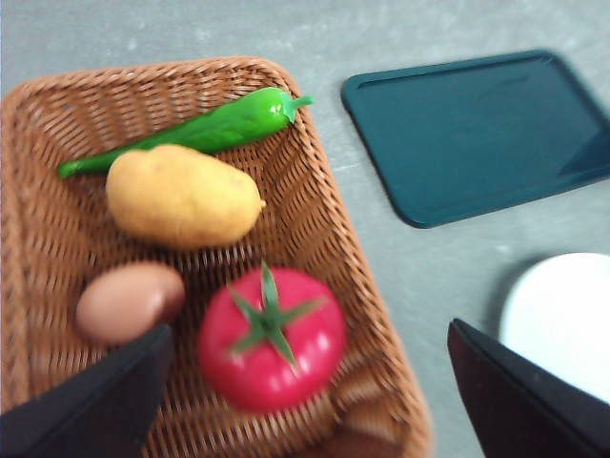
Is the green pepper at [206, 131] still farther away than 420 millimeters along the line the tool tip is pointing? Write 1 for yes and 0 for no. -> 0
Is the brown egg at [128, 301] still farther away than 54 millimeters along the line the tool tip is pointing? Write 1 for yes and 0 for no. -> 1
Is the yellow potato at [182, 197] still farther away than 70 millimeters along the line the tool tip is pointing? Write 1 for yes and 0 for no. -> 1
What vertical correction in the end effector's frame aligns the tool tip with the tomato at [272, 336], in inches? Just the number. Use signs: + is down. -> 2.2
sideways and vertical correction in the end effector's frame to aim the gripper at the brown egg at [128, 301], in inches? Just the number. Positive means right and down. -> [-4.1, 2.1]
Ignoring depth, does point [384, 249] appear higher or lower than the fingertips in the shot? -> higher
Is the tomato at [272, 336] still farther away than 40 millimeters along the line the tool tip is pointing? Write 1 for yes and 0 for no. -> 1
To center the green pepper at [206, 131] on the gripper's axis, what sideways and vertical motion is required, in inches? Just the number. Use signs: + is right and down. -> [-3.0, -1.1]
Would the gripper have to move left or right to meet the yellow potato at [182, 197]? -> left
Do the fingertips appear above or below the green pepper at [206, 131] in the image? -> below
